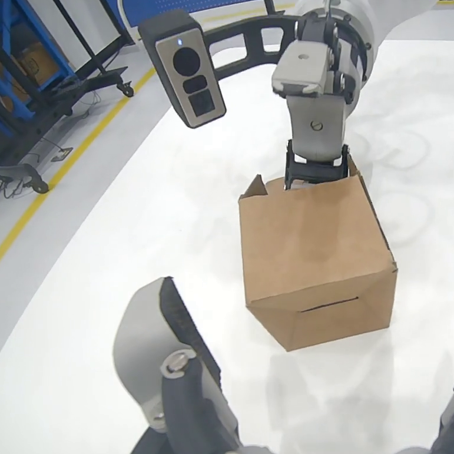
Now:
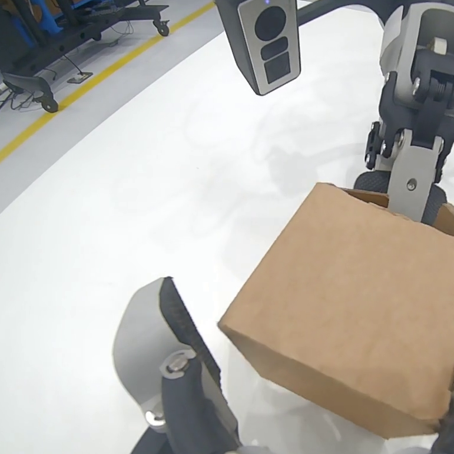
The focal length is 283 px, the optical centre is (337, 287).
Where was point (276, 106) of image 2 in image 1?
[236, 157]
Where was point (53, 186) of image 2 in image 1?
[65, 274]
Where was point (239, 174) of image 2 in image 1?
[216, 226]
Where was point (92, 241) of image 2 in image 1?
[107, 314]
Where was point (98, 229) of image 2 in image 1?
[110, 302]
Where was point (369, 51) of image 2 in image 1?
hidden
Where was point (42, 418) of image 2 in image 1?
out of view
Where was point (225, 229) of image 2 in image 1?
[213, 278]
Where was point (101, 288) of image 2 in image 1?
hidden
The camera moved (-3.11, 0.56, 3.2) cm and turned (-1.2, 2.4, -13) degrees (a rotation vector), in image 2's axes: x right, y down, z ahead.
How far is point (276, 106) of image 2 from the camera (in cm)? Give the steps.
Same point in image 1: (236, 157)
Lens distortion: small
Without the rotation = (236, 157) rotated by (1.2, -2.4, 13) degrees = (255, 127)
Shift in x = 255 - 276 = -21 px
Pixels from centre = 255 - 337 = -82 px
Depth = (focal length · move right - pixels from centre · move ahead) / shift = (283 · (-3.11) - (-82) · 3.2) / (-21) = (-880.13 - (-262.4)) / (-21) = -617.73 / (-21) = 29.4 cm
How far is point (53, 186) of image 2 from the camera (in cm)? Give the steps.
Same point in image 1: (65, 274)
Lens distortion: too large to triangulate
Depth by eye ≈ 22.7 cm
